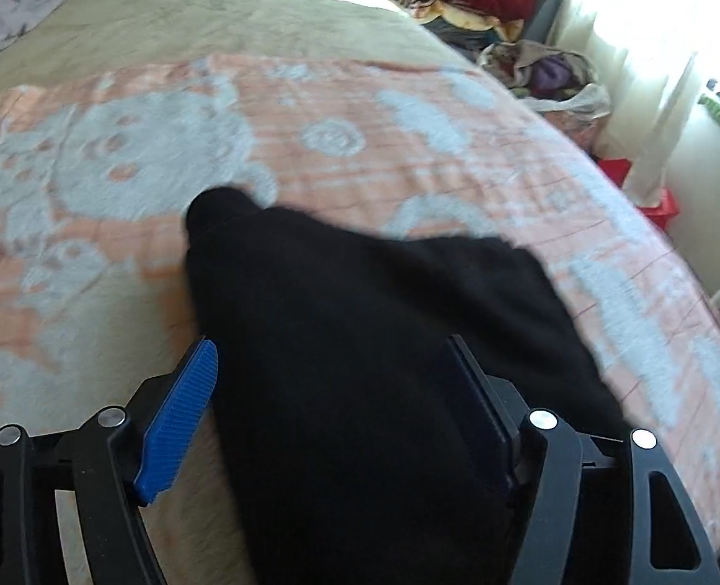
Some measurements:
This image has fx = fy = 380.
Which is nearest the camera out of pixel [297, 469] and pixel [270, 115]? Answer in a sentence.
Of pixel [297, 469] and pixel [270, 115], the camera is closer to pixel [297, 469].
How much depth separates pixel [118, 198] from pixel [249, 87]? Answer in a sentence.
Measured from the camera, pixel [249, 87] sits behind pixel [118, 198] by 14.4 cm.
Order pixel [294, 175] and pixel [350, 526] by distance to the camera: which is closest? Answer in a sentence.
Looking at pixel [294, 175] and pixel [350, 526], the camera sits closer to pixel [350, 526].
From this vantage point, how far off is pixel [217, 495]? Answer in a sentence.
The photo places pixel [217, 495] at a depth of 15.2 cm.
